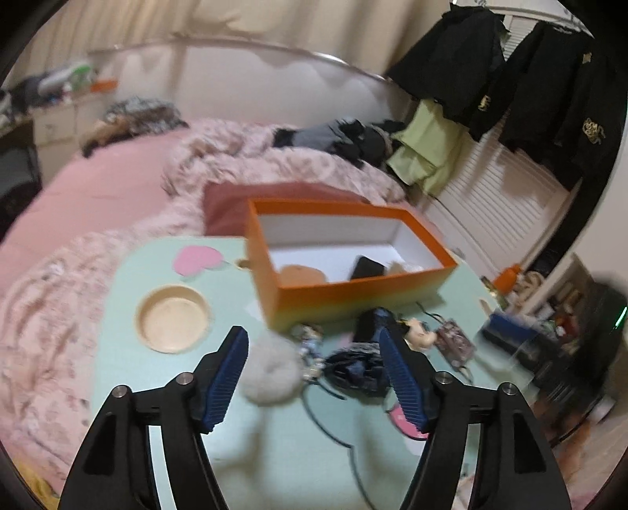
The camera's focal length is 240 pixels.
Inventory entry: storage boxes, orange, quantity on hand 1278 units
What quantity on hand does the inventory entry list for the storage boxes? The entry lists 1278 units on hand.
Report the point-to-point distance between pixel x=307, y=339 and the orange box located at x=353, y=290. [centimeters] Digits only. 6.4
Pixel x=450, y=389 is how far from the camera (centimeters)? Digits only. 6.4
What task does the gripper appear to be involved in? It seems to be picking up or sorting small items on a cluttered table, perhaps to put them in a box.
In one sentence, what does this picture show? It shows a gripper over a cluttered pale green table beside an unmade pink bed, with clothes hanging in the background.
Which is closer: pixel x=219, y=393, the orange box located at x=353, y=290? pixel x=219, y=393
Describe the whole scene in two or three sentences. A two-fingered gripper with blue pads reaches over a pale green table holding an open orange box, a round shallow dish, a fluffy ball and other small items. Behind the table is a bed with pink, patterned bedding and some piled clothes. Dark garments and a light green one hang by a white slatted door on the right.
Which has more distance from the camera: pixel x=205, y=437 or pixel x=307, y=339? pixel x=307, y=339
